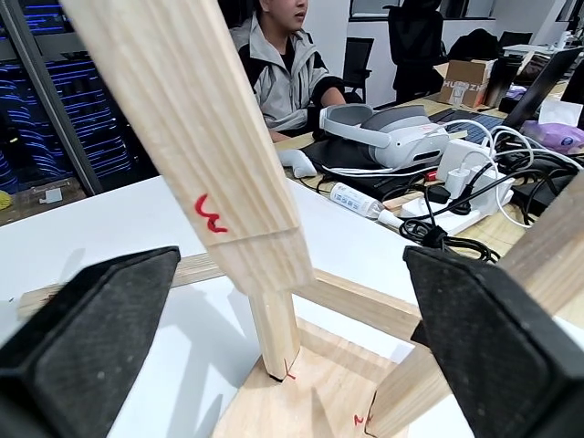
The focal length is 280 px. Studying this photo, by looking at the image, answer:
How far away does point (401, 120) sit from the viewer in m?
0.537

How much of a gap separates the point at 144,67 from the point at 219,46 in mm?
19

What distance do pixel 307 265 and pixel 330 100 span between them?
1.206 metres

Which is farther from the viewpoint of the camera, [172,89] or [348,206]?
[348,206]

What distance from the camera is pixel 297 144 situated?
30.11 inches

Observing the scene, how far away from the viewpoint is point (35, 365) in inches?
1.79

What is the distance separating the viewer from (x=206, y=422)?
241 millimetres

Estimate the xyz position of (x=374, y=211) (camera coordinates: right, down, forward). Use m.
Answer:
(0.142, -0.041, 0.472)

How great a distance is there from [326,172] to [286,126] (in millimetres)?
626

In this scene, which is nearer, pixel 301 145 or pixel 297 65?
pixel 301 145

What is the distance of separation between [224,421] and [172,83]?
24.3 centimetres

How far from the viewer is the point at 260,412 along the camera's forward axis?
0.746ft

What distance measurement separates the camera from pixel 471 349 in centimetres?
6.4

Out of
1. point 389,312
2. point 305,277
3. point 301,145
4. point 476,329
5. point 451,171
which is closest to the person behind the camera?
point 476,329

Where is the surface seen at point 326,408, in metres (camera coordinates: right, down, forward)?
(0.029, 0.143, 0.230)

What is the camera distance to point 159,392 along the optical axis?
0.261 metres

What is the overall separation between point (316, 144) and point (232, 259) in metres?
0.641

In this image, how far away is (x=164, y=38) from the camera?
6.6 centimetres

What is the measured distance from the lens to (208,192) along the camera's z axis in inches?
3.41

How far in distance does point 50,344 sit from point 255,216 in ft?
0.194

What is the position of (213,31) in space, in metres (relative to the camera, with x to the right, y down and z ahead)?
(-0.019, -0.050, 0.067)

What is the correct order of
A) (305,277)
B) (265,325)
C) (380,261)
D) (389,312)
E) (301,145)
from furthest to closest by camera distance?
(301,145) → (380,261) → (265,325) → (389,312) → (305,277)
